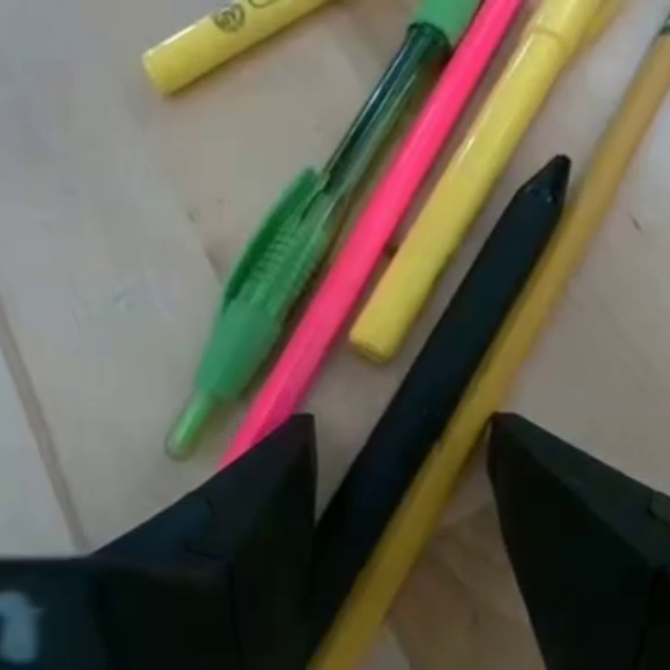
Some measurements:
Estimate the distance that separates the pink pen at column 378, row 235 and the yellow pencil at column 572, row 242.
3.3 centimetres.
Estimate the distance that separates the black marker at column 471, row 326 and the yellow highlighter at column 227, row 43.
6.8 centimetres.
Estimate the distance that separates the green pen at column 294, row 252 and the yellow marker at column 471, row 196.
3.2 centimetres.
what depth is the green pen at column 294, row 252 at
10.2 centimetres.
